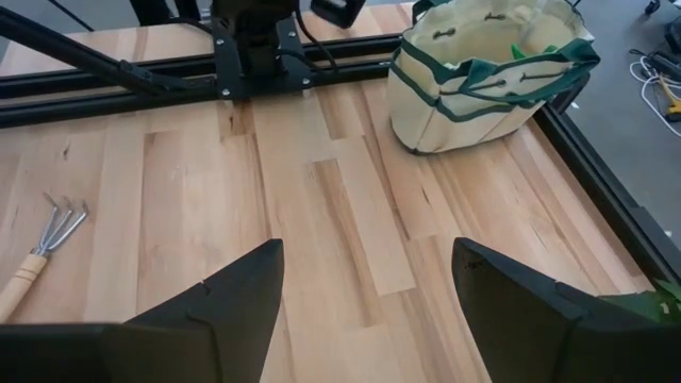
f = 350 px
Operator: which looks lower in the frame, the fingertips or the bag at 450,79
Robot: the fingertips
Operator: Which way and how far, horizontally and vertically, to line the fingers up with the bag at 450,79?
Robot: 0.094 metres right, 0.042 metres up
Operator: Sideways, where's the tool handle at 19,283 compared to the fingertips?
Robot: 0.310 metres left
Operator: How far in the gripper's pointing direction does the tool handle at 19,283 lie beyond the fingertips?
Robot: 0.175 metres
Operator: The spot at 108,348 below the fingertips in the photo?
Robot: yes
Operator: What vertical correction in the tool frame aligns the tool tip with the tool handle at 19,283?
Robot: 0.137 metres down
